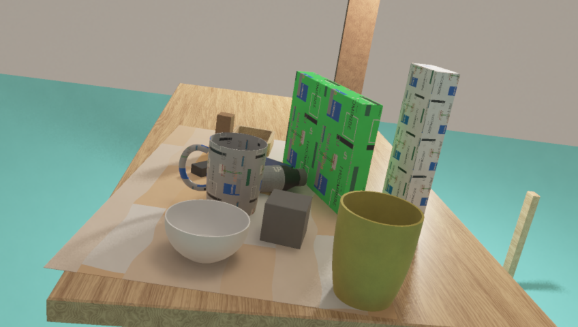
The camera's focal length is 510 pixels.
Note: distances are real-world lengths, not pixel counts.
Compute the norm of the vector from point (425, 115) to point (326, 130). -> 18.7 cm
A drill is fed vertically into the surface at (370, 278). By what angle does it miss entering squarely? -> 83 degrees
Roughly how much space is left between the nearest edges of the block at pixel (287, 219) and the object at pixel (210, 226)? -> 3.3 cm
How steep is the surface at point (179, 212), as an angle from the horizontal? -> 82 degrees
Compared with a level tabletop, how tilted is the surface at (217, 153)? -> 90 degrees
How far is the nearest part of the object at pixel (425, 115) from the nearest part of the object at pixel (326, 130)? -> 2.6 cm
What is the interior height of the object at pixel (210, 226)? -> 4.1 cm
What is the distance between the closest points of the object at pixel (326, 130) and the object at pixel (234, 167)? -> 11.9 cm
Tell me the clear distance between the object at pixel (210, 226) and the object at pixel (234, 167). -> 5.6 cm
